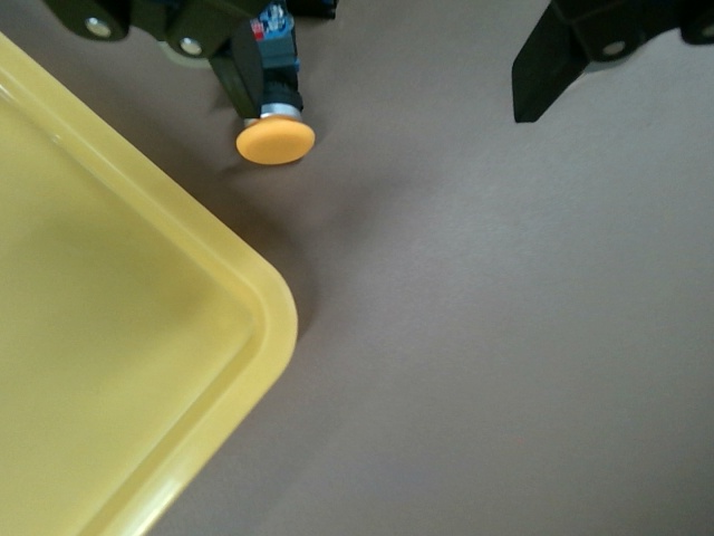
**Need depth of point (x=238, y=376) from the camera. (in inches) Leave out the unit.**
7.7

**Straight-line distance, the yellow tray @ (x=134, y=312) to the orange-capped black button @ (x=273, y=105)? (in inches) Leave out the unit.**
5.0

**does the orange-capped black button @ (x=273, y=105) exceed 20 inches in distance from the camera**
no

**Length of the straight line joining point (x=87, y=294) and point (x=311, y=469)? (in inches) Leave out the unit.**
5.7

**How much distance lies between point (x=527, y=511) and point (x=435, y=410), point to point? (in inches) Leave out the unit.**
2.9

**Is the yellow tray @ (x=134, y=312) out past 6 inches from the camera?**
yes

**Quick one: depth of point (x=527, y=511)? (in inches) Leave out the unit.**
9.0

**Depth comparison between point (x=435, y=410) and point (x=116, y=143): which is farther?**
point (x=435, y=410)

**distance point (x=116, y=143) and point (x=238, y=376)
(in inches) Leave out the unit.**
4.8

